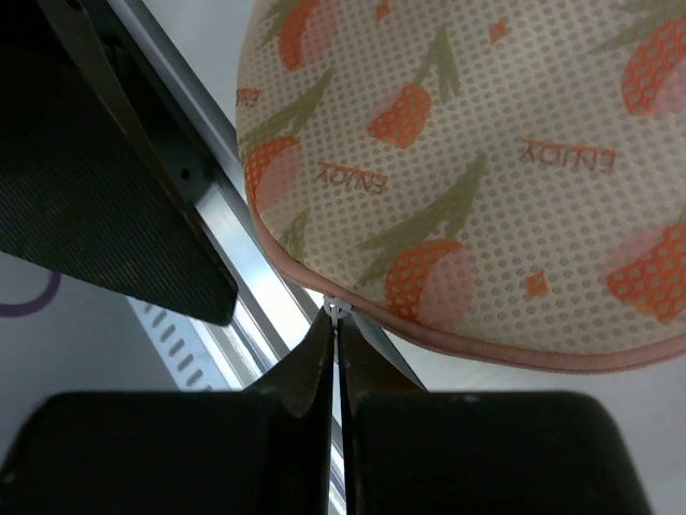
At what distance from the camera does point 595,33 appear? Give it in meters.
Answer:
The camera is 0.113 meters from point 595,33.
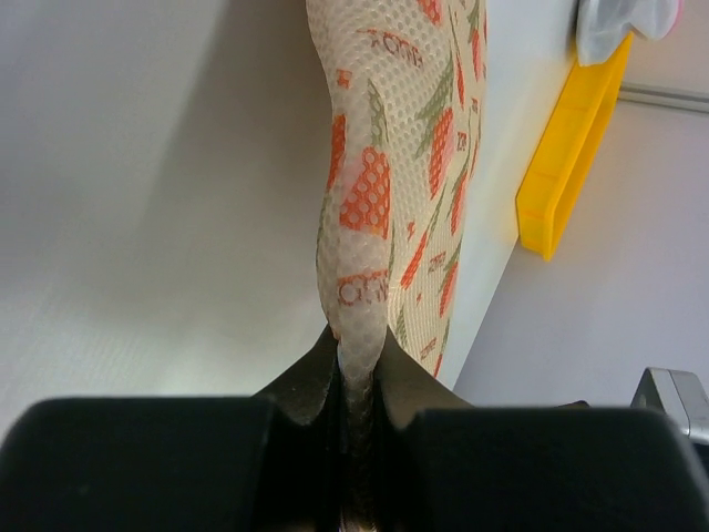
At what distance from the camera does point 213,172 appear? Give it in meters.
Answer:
The camera is 0.182 meters from point 213,172.
